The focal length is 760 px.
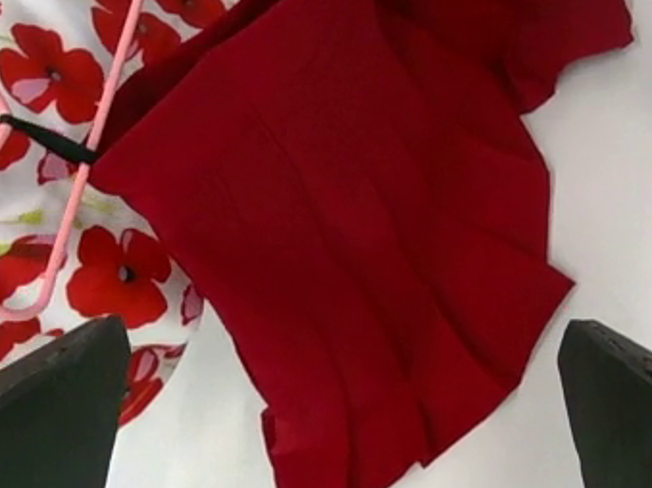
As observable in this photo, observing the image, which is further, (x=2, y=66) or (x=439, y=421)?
(x=439, y=421)

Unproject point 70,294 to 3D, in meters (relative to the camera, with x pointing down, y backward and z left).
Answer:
(0.024, -0.385, 0.130)

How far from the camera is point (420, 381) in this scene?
0.55 m

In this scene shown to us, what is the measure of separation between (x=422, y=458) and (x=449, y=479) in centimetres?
2.8

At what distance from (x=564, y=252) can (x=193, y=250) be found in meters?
0.30

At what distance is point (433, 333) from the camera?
21.84 inches

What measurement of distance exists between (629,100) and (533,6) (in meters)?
0.11

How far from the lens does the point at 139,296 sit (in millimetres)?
412

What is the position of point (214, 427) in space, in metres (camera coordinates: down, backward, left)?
(0.163, -0.688, 0.104)

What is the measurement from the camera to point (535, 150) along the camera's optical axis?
61.2cm

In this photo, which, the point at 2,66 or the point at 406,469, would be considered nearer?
the point at 2,66

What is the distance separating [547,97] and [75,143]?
39.5 centimetres

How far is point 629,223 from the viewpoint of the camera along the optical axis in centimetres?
57.2

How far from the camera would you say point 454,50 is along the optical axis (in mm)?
596

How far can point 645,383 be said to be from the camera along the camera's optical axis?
116 mm

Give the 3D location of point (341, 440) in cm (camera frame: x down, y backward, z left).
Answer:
(13.6, -53.4, -0.9)

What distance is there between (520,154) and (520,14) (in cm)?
10.4

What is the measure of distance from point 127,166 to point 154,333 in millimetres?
91

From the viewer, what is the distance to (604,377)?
13.2cm

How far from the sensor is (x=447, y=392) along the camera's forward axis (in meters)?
0.55
